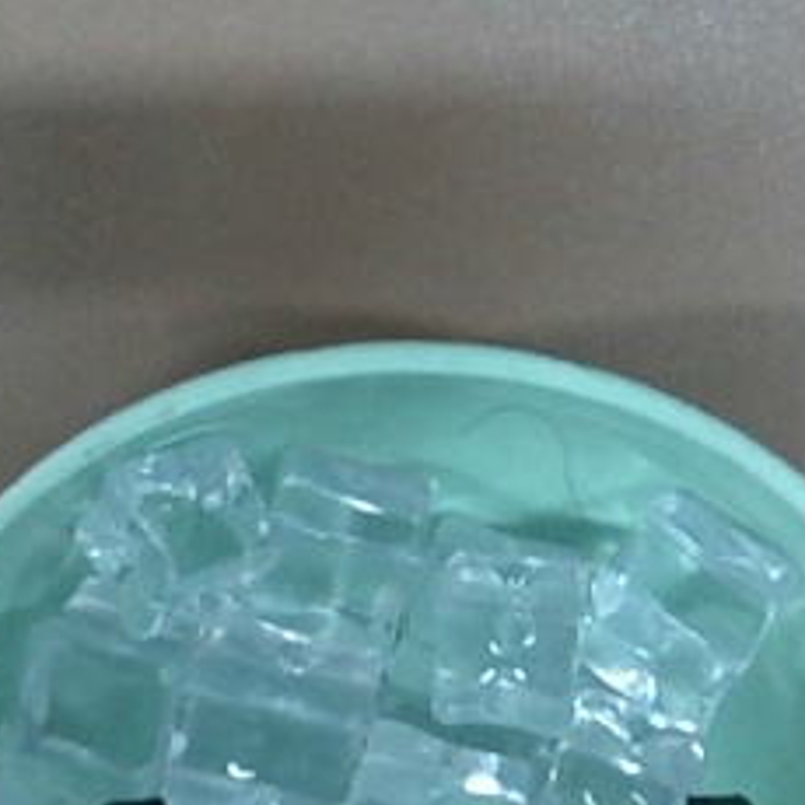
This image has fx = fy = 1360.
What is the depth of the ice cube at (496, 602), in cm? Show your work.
Physical size: about 2.7 cm
Endpoints: (481, 723), (506, 532)
Apparent size = sqrt((506 - 481)^2 + (723 - 532)^2) = 193 px
Depth = focal length * physical size / apparent size = 1360 * 2.7 / 193 = 19.0 cm
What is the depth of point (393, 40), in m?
0.187
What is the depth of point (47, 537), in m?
0.168
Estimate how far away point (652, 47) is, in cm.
18.8
